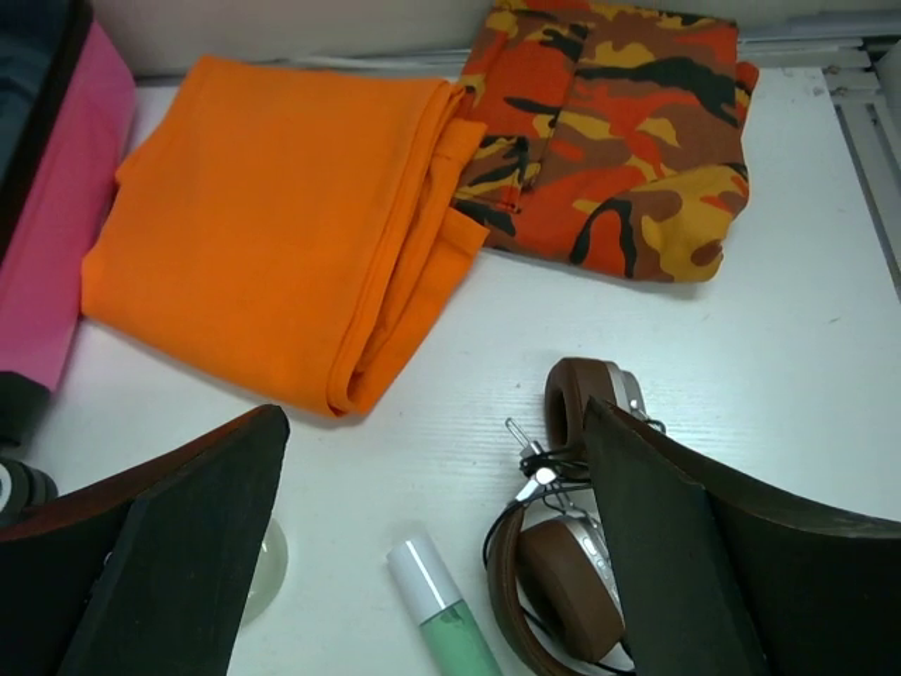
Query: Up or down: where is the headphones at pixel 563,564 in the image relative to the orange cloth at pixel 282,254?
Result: Down.
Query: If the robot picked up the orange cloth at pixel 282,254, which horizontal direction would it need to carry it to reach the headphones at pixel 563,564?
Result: Right.
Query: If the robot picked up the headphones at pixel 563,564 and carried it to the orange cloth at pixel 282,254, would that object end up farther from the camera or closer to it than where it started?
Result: Farther.
